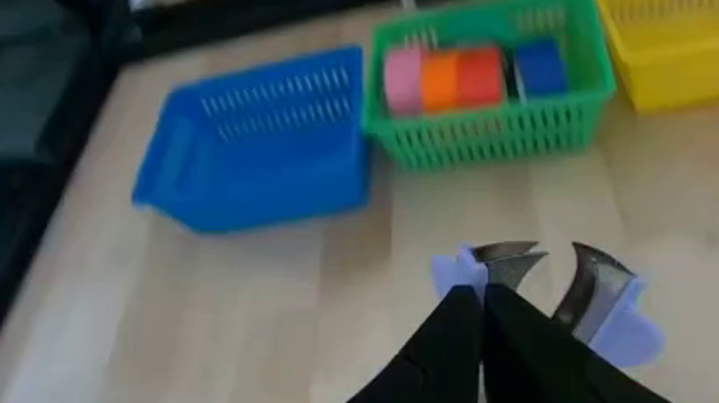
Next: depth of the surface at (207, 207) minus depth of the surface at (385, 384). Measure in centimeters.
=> Approximately 31.0cm.
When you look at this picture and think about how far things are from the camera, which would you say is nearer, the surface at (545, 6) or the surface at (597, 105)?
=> The surface at (597, 105).
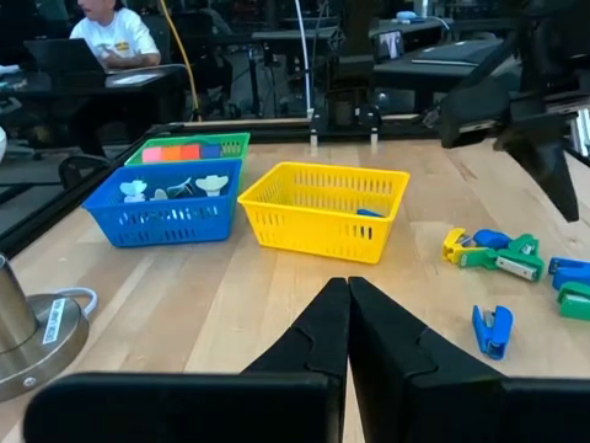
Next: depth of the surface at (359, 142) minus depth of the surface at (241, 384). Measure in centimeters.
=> Approximately 67.6cm.
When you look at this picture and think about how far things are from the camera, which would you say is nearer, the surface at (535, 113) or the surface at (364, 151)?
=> The surface at (535, 113).
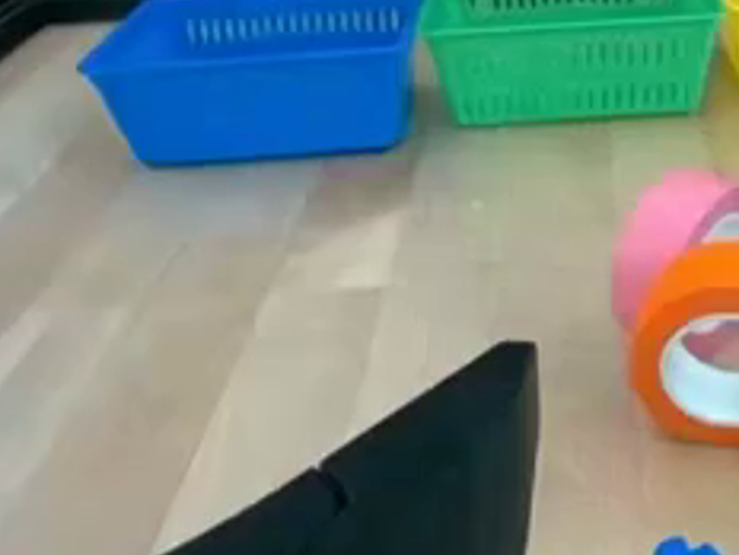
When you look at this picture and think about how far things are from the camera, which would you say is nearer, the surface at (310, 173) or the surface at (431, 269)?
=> The surface at (431, 269).
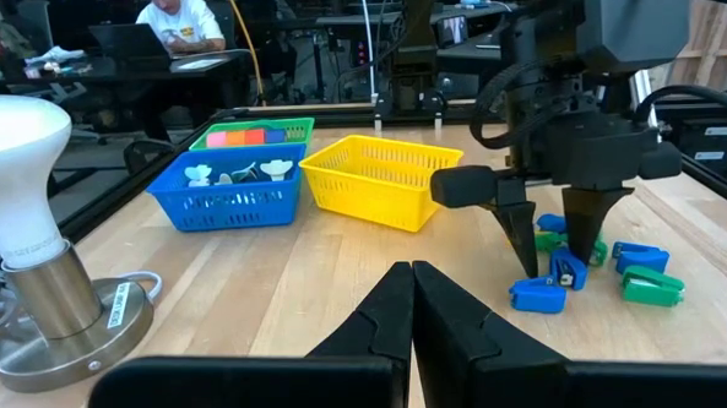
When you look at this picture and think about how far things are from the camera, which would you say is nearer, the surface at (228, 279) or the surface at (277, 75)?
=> The surface at (228, 279).
